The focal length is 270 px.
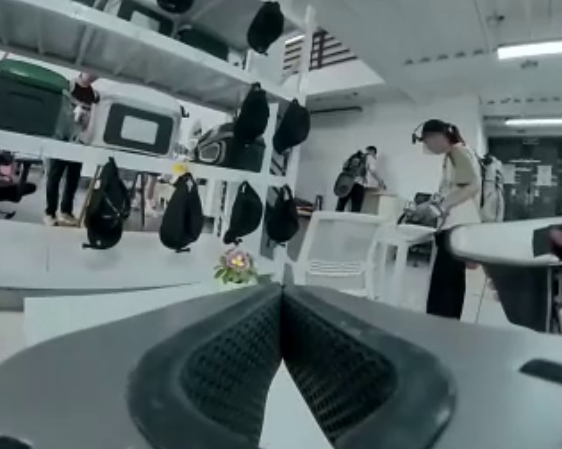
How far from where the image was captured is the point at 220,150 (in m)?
1.23

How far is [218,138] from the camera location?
4.101 feet

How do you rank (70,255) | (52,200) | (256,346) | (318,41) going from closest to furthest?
(256,346) → (70,255) → (52,200) → (318,41)

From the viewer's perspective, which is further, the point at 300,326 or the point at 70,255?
the point at 70,255

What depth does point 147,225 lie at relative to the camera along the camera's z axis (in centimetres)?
319.0

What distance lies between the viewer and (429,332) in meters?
0.08

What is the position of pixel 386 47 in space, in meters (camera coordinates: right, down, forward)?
(1.376, -2.183, 2.791)

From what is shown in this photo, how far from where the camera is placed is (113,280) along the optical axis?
0.81 m

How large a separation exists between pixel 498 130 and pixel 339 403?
6658 mm

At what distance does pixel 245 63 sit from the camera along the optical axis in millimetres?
1599

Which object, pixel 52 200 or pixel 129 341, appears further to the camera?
pixel 52 200

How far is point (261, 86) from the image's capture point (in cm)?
106.0

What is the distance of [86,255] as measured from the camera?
891 mm

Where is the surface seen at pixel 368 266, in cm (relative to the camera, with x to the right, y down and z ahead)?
(50.7, 25.6, 157.7)

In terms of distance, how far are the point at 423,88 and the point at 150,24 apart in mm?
4377

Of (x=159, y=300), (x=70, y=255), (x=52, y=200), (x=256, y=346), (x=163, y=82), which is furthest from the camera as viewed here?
(x=52, y=200)

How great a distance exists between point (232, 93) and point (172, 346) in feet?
4.68

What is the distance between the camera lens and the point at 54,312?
49.8cm

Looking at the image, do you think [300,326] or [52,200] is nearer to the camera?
[300,326]

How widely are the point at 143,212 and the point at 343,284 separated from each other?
269.8cm

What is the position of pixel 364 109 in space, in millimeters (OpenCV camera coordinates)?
(1561, -2049, 4483)

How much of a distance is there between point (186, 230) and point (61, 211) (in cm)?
253.3

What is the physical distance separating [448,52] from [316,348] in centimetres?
397.3
